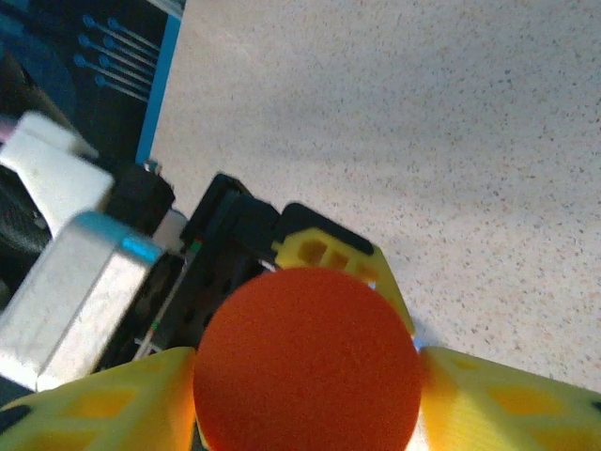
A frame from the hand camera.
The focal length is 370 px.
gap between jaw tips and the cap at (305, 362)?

My estimate: 1.7 centimetres.

